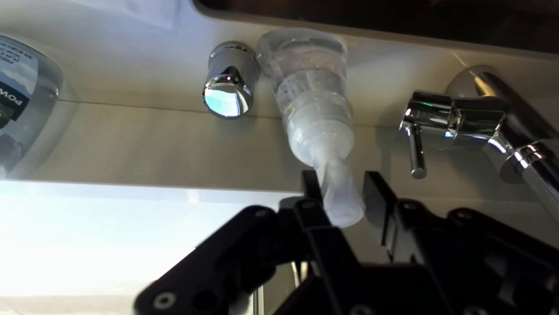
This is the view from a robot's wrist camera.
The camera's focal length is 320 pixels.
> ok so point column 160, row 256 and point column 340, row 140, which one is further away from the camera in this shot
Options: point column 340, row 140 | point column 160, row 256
point column 160, row 256
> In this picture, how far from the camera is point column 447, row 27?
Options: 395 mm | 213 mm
395 mm
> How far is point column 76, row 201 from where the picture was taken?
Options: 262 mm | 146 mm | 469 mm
262 mm
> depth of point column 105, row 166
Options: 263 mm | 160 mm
263 mm
